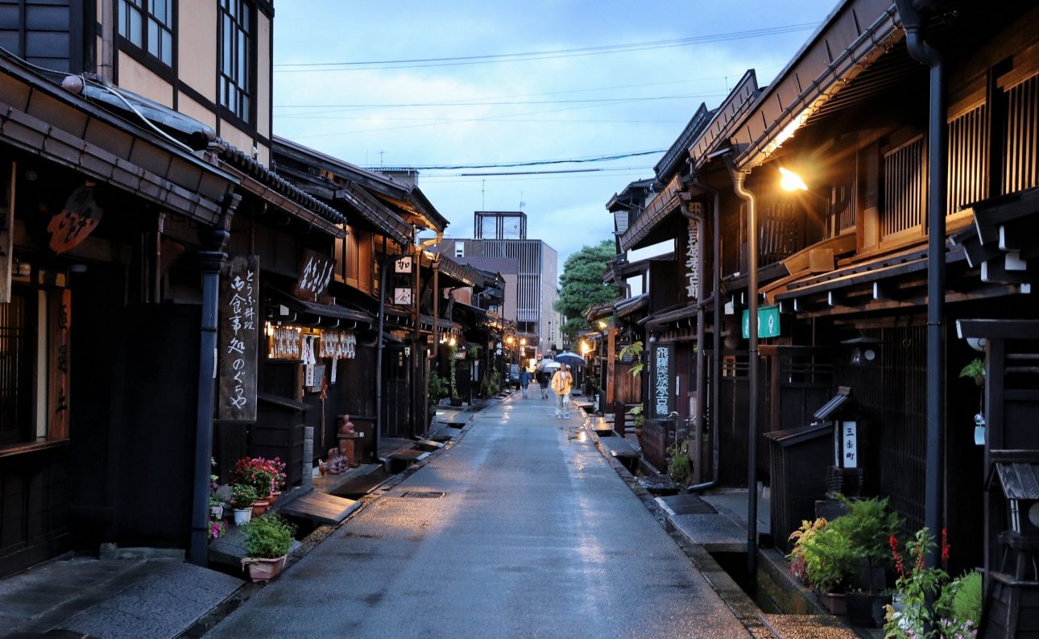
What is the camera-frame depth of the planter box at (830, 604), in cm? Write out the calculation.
Opposite edges: (818, 600), (846, 600)
Real size across the view ≈ 29.7 cm
Size in pixels = 846 - 818 = 28 px
Focal length ≈ 880 px
Distance = focal length * real size / size in pixels = 880 * 29.7 / 28 = 933.4 cm
